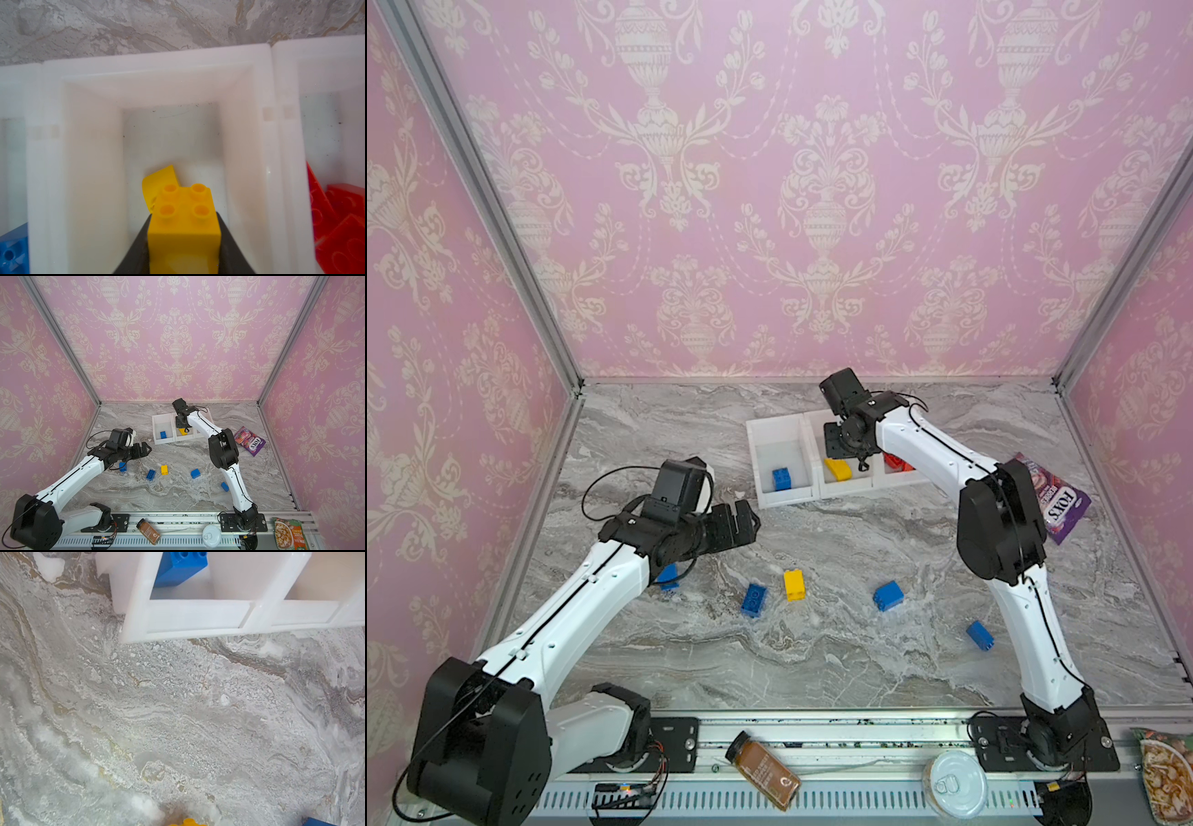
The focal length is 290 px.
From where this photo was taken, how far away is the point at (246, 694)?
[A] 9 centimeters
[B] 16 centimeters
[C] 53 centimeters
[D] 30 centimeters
D
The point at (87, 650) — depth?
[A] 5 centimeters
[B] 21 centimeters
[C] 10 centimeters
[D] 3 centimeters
B
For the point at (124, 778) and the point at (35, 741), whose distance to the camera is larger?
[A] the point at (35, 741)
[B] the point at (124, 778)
B
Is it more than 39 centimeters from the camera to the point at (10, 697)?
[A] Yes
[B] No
B
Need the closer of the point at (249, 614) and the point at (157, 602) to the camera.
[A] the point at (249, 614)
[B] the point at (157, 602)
B
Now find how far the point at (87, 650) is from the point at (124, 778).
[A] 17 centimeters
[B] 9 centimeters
B
